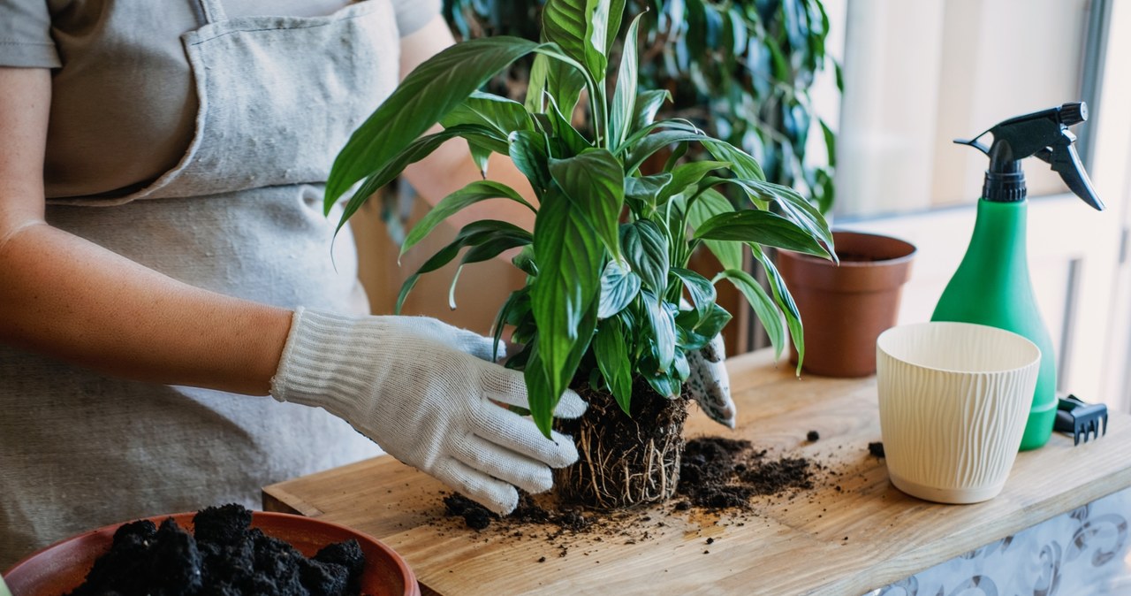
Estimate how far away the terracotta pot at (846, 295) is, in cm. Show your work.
Endpoints: (846, 230), (846, 378)
Physical size ≈ 19.0 cm
Apparent size = 378 - 230 = 148 px
Focal length ≈ 970 px
Distance = focal length · physical size / apparent size = 970 · 19.0 / 148 = 124.5 cm
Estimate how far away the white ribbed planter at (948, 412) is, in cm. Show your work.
Endpoints: (958, 322), (958, 504)
Physical size ≈ 16.9 cm
Apparent size = 504 - 322 = 182 px
Distance = focal length · physical size / apparent size = 970 · 16.9 / 182 = 90.1 cm
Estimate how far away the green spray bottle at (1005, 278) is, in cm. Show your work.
Endpoints: (1022, 114), (1024, 451)
Physical size ≈ 35.7 cm
Apparent size = √((1024 - 1022)² + (451 - 114)²) = 337 px
Distance = focal length · physical size / apparent size = 970 · 35.7 / 337 = 102.8 cm
